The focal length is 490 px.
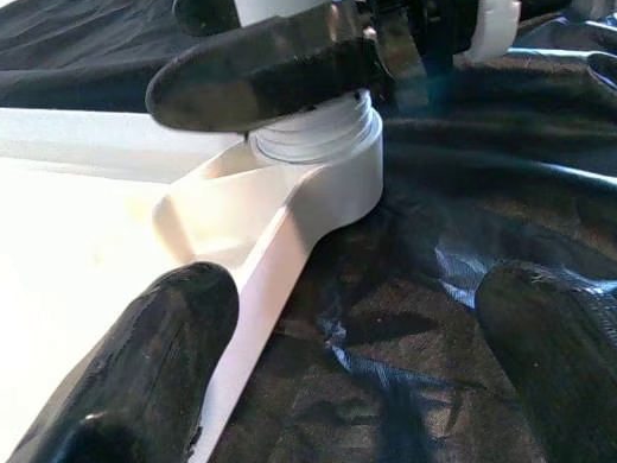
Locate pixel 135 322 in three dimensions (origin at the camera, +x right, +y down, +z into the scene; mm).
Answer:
(-26, 14, 73)

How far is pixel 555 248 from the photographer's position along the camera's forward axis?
0.174 meters

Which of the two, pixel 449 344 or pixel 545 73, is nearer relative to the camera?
pixel 449 344

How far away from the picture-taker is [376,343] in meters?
0.159

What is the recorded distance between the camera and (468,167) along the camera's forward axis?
216mm

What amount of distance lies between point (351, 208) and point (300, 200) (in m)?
0.030

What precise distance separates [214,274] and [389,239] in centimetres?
11.2

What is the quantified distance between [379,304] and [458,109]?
125 mm

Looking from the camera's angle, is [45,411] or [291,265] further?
[291,265]

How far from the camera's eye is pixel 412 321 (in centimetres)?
16.3

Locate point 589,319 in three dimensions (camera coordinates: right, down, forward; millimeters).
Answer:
(42, 13, 70)

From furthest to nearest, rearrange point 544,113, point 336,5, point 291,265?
point 544,113, point 291,265, point 336,5

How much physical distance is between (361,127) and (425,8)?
5.6 cm

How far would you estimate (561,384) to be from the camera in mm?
72

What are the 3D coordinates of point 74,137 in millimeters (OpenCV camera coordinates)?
(-127, -51, 262)

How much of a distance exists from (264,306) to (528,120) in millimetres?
161

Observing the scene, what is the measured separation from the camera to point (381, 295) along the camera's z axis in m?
0.174

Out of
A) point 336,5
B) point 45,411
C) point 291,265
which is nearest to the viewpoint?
point 45,411

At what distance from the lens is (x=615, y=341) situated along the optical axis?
0.065m

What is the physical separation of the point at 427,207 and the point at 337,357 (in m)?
0.081

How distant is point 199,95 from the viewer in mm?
132

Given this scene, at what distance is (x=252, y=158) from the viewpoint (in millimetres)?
194
